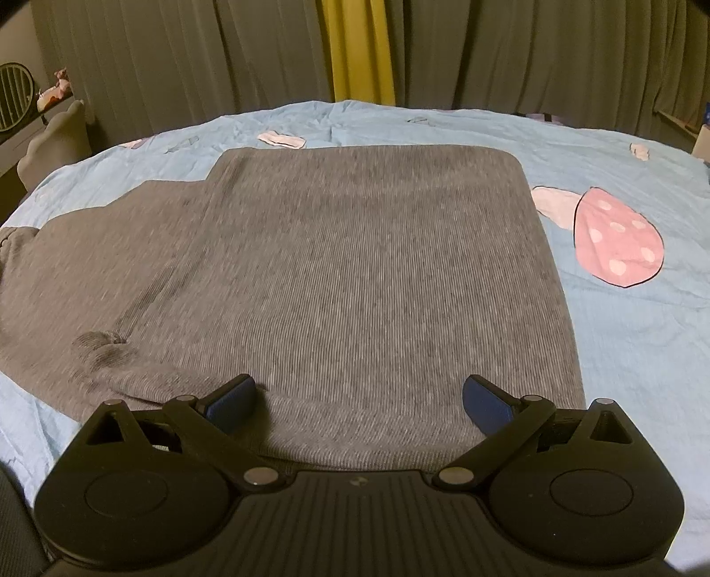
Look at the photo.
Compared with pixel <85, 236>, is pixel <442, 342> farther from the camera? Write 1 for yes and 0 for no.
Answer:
0
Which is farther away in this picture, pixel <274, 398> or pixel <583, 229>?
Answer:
pixel <583, 229>
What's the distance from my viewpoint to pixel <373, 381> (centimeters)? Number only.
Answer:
15
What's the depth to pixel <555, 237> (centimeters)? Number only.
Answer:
22
